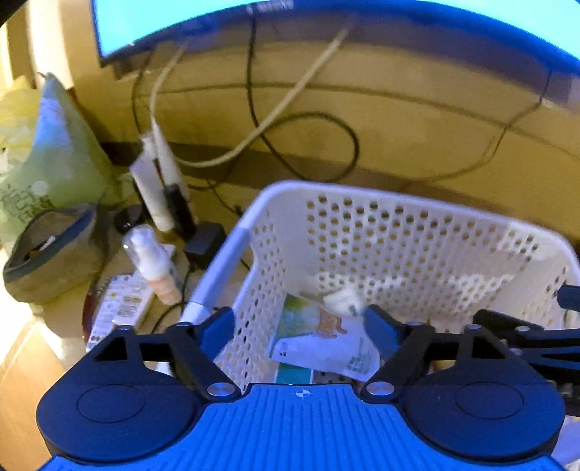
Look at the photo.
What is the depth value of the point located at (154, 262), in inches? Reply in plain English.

11.8 in or so.

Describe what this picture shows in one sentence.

A black gripper is held over a white perforated basket with a few items in it, on a wooden surface with cables behind it and bottles and other clutter to the left.

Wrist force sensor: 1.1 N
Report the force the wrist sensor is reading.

1.1 N

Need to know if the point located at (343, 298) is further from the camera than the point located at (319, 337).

yes

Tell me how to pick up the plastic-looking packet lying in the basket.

Pinch it gently from above.

